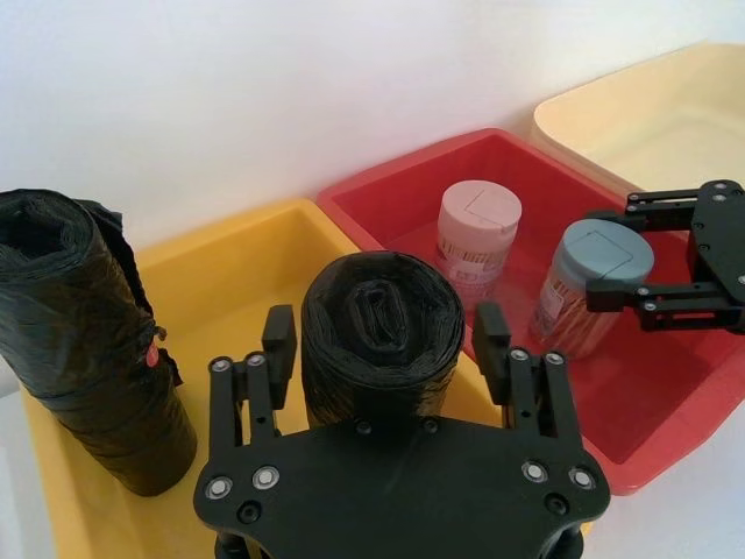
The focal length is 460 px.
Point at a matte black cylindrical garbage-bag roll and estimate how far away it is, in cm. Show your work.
Location: (381, 311)
Opposite edges: (301, 342), (463, 327)
Size in the image = sqrt((463 - 301)**2 + (342 - 327)**2) = 163 px
Real size ~ 5.0 cm
Depth = focal length * real size / size in the image = 460 * 5.0 / 163 = 14.1 cm
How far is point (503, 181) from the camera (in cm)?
39.2
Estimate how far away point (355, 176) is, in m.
0.33
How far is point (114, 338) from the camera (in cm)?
15.7
